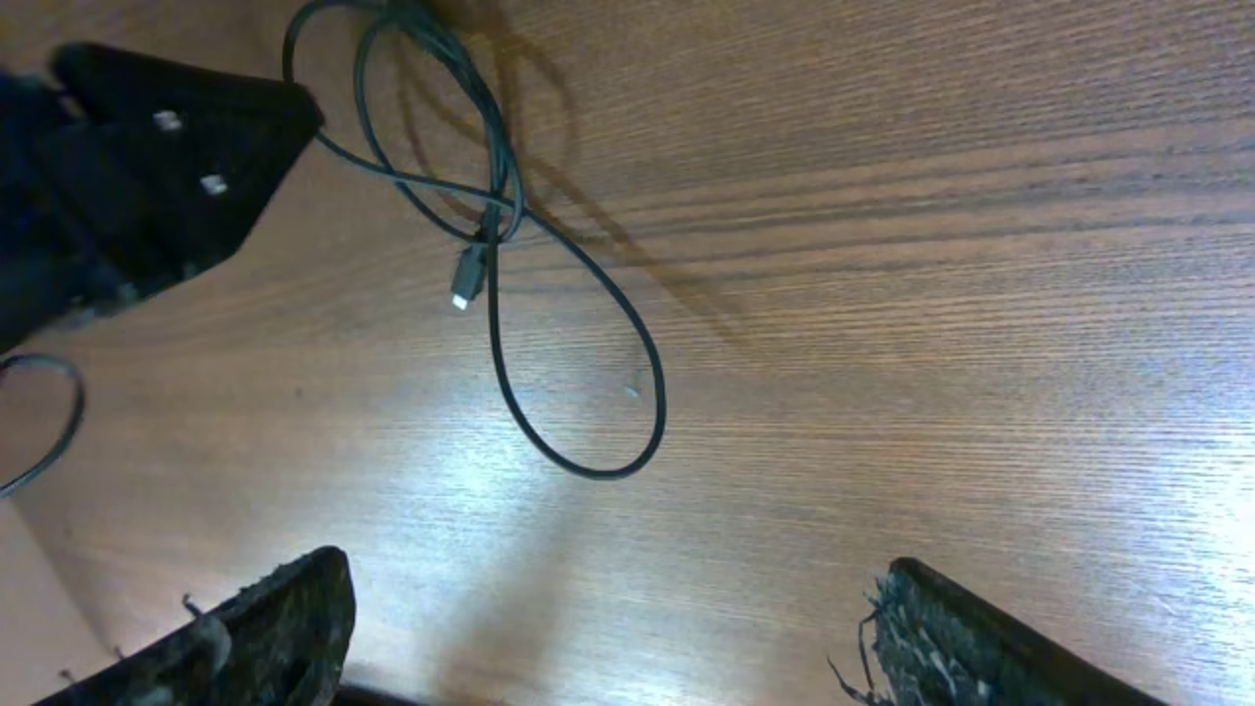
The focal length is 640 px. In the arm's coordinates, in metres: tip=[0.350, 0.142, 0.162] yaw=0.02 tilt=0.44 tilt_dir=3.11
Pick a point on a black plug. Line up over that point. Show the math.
Black plug: pixel (473, 261)
Where the gripper would land: (817, 284)
Offset right in the picture ≈ -0.155 m
Offset up in the picture ≈ -0.010 m (as if seen from straight overhead; perspective puts the point's pixel above the landing spot)
Picture right, in the arm's axes = (cos(yaw), sin(yaw)) = (cos(0.02), sin(0.02)) = (1.000, 0.020)
Picture up, in the arm's axes = (-sin(yaw), cos(yaw)) = (-0.020, 1.000)
Move = offset right × picture right + offset up × picture up = -0.155 × (1.000, 0.020) + (-0.010) × (-0.020, 1.000) = (-0.155, -0.013) m
New position = tip + move = (0.350, 0.142) + (-0.155, -0.013) = (0.195, 0.129) m
Length of the move = √((-0.155)² + (-0.013)²) = 0.156 m
Already lined up (within 0.02 m)? 0.156 ≥ 0.02, so no
